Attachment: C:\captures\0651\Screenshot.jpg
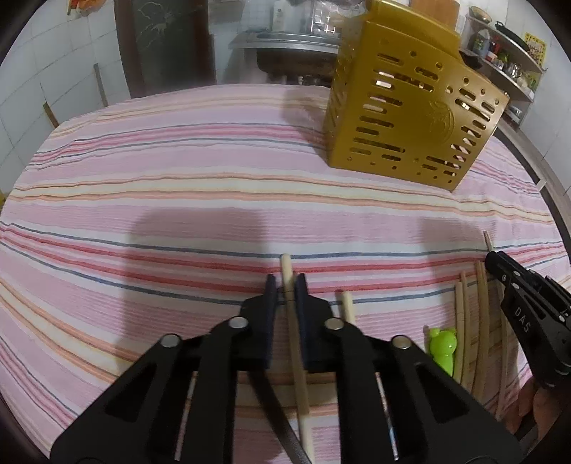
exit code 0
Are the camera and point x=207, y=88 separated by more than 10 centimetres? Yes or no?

Yes

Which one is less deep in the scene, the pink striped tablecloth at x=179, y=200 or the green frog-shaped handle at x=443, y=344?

The green frog-shaped handle

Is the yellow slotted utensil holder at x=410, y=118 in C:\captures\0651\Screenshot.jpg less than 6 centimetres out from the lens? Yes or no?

No

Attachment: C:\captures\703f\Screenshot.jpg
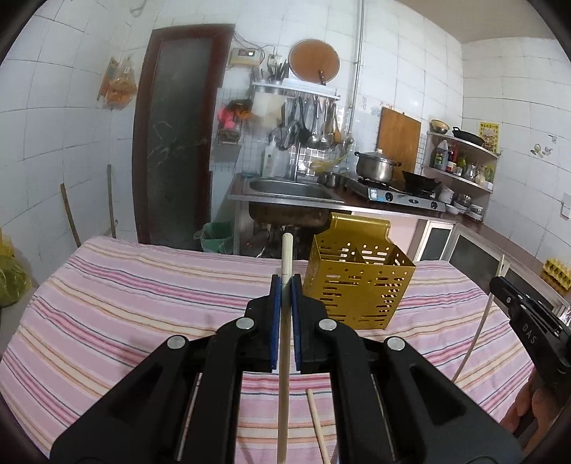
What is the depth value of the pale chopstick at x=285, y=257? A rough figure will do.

14 centimetres

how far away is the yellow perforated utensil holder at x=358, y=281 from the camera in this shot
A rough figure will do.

29 centimetres

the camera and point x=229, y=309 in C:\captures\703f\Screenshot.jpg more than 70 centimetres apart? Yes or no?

No

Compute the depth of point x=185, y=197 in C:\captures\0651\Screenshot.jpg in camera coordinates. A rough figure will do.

15 centimetres

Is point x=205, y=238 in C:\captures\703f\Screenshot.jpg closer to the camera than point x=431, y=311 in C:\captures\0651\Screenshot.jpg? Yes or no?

No

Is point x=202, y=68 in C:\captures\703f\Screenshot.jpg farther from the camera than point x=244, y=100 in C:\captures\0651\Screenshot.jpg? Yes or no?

Yes

